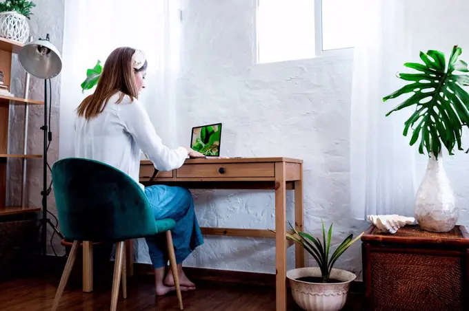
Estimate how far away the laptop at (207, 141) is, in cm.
251.8
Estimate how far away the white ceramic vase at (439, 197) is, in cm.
181.2
